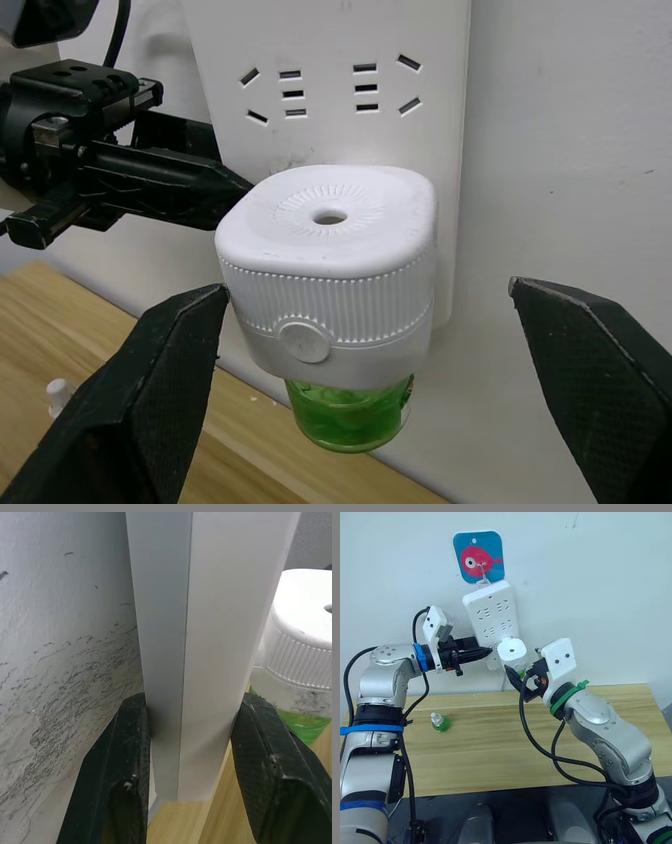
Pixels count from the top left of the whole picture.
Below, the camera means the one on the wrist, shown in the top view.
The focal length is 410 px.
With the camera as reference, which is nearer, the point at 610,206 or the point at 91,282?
the point at 610,206

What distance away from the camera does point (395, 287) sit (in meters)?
0.092

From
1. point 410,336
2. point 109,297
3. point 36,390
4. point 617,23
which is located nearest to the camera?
point 410,336

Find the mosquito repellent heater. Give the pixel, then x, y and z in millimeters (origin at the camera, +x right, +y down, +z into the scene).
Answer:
[328, 275], at (-2, 5, 88)

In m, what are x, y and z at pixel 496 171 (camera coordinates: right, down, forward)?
(0.069, -0.035, 0.175)

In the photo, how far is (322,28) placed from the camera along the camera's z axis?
0.121 m

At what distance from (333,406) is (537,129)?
0.423 ft

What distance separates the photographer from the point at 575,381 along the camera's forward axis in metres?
0.076

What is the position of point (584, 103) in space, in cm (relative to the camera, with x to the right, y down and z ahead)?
(9.1, -5.5, 14.8)

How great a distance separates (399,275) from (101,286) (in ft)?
1.634

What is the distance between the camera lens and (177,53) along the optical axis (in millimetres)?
236

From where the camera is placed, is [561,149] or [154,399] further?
[561,149]

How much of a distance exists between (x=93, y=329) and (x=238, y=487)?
0.251 metres

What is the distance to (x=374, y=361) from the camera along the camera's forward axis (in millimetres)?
100

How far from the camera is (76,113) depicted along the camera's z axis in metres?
0.141

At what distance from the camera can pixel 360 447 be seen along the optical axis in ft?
0.443

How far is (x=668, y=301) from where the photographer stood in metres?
0.167

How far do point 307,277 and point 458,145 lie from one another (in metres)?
0.079
